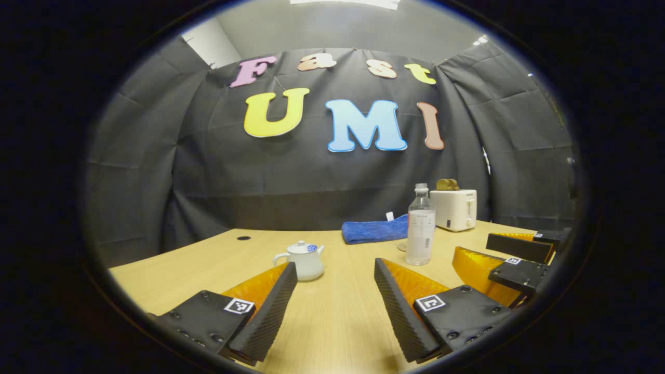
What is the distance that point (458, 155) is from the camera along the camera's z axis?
0.74 meters

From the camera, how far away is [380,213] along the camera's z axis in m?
0.74

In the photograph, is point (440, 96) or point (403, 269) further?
point (440, 96)

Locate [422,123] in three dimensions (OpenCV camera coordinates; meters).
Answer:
(0.491, -0.421, 0.740)

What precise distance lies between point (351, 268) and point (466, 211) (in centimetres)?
48.4

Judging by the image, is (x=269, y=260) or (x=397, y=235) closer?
(x=269, y=260)

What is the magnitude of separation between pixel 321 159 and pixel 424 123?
61.4 centimetres

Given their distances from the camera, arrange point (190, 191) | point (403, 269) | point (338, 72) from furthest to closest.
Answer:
point (338, 72), point (190, 191), point (403, 269)

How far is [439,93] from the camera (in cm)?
74.6

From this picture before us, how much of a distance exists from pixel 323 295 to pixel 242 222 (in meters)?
0.65

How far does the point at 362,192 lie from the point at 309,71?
2.891 feet

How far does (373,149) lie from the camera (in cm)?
73.6

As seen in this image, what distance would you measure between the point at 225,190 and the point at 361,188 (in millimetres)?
669

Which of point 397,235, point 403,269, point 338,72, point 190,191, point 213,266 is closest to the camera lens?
point 403,269

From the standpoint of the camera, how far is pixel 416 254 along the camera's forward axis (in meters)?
0.32

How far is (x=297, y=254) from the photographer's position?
11.66 inches

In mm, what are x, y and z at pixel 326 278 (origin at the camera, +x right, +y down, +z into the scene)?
(-12, 212, 309)

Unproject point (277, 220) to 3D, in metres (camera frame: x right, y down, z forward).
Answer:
(-0.255, 0.154, 0.728)

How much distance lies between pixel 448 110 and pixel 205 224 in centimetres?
163.7

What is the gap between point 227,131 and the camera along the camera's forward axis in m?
0.72

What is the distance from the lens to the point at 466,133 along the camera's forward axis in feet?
2.40

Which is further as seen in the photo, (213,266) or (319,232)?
(319,232)

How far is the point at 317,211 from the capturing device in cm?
73.0
